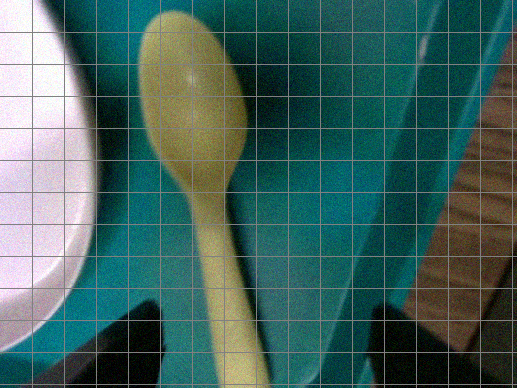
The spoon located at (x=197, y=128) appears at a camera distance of 11cm.
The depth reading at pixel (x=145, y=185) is 13cm.
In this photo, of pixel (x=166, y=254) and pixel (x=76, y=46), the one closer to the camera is pixel (x=76, y=46).
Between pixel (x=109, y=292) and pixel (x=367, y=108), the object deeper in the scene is pixel (x=109, y=292).
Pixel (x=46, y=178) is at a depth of 13cm.
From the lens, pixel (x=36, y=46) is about 11cm away.
